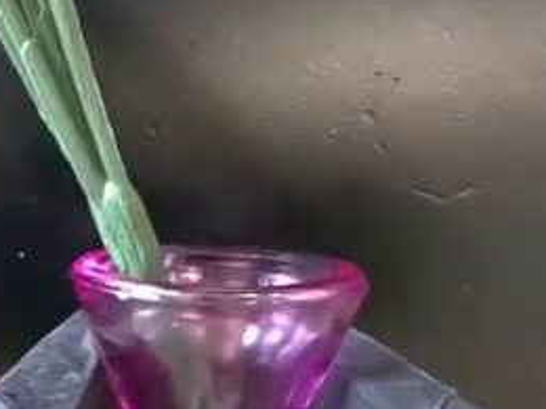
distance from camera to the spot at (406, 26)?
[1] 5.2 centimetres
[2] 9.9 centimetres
2
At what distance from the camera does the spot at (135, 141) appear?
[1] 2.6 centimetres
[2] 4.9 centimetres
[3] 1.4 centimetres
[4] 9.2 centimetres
4
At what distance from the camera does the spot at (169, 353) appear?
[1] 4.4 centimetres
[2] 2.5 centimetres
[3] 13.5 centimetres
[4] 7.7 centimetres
4
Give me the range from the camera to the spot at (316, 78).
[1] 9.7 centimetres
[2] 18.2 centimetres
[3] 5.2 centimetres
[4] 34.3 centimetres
1
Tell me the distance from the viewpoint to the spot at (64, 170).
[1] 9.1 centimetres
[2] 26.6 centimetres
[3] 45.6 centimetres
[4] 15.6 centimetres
1
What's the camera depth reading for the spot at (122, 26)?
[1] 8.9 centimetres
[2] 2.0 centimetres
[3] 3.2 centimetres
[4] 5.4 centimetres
1
